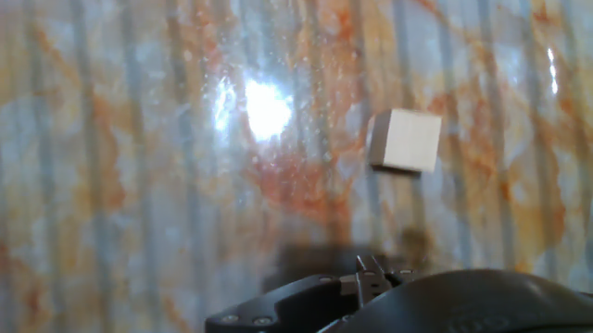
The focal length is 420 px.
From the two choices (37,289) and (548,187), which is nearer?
(37,289)

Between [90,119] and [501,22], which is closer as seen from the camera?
[90,119]

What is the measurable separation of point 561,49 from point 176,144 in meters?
0.412

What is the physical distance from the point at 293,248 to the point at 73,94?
0.859 ft

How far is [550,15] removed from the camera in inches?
17.49

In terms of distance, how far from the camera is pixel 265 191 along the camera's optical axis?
16.57 inches

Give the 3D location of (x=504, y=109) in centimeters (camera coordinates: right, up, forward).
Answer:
(21.1, 6.1, 44.0)

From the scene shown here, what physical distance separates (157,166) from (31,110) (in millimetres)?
131

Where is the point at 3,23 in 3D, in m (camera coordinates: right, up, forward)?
(-0.289, 0.140, 0.403)

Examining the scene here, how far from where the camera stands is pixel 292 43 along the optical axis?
1.391ft

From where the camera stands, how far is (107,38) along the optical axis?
0.411 m

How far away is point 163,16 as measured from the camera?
41.4 centimetres

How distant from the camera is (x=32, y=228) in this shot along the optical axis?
0.405 metres

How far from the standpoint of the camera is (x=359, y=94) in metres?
0.429

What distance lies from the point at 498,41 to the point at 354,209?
0.233m

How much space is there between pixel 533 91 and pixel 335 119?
0.695ft

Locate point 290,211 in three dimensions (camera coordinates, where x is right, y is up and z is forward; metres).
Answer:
(-0.012, -0.044, 0.423)

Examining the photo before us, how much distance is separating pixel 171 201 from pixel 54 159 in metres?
0.119

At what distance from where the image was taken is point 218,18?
1.373 feet

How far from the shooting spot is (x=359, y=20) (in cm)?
42.9
